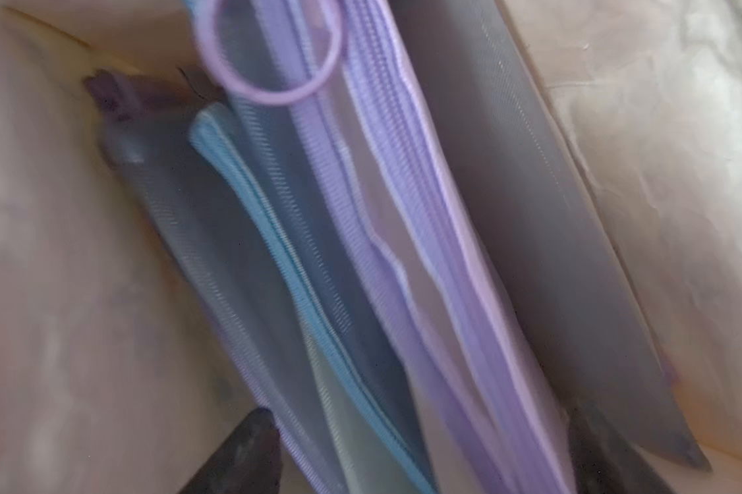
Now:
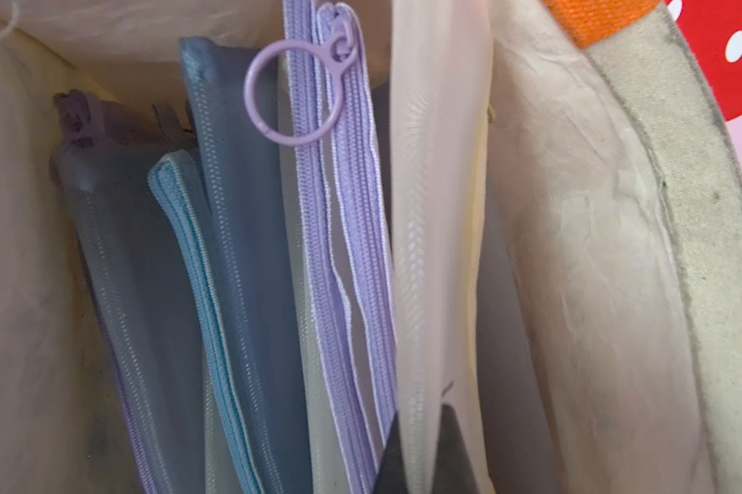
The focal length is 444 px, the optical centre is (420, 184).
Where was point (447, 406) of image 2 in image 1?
moved
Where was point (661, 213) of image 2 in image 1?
out of view
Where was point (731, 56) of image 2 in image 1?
out of view
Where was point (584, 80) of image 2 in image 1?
out of view
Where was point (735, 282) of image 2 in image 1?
out of view
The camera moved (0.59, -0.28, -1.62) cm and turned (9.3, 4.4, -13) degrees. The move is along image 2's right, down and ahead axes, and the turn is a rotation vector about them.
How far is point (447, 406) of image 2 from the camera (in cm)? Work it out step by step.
In image 1: it moved, so can't triangulate
Depth ≈ 8.3 cm
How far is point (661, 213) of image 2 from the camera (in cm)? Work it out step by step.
In image 1: out of view, so can't triangulate
Depth ≈ 17.5 cm
